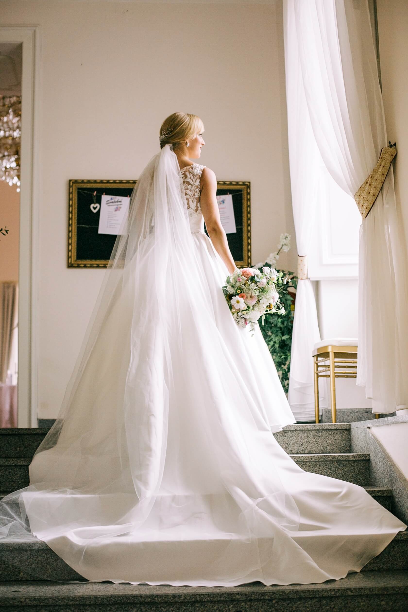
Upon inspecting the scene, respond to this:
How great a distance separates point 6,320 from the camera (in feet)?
28.7

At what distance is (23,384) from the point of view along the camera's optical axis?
452 centimetres

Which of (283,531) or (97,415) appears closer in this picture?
(283,531)

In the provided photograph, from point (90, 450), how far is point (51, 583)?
1.79 ft

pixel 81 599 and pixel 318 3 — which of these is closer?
pixel 81 599

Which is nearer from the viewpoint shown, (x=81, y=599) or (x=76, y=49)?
(x=81, y=599)

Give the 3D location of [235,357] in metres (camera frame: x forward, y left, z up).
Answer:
(2.54, -0.15, -0.24)

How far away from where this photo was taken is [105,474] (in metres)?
2.19

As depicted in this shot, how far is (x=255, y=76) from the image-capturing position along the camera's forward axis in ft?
16.4

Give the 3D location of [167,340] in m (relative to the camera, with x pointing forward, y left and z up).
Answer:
(2.38, 0.16, -0.15)

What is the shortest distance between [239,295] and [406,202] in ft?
3.08

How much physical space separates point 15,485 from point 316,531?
4.88ft

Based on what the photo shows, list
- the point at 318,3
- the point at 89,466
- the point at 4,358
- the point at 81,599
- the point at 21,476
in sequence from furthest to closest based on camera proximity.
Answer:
1. the point at 4,358
2. the point at 318,3
3. the point at 21,476
4. the point at 89,466
5. the point at 81,599

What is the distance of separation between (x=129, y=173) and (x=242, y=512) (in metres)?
3.56

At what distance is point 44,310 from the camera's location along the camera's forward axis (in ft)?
15.3

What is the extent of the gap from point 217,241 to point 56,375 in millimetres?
2380

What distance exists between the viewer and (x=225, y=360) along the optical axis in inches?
94.6

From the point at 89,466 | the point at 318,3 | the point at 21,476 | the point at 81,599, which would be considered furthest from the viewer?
the point at 318,3

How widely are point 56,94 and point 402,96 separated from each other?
3338 mm

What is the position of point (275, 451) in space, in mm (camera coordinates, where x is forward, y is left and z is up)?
(2334, -306, -628)

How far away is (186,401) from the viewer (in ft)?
7.58

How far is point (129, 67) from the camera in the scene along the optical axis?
4.98m

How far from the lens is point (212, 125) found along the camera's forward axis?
16.2ft
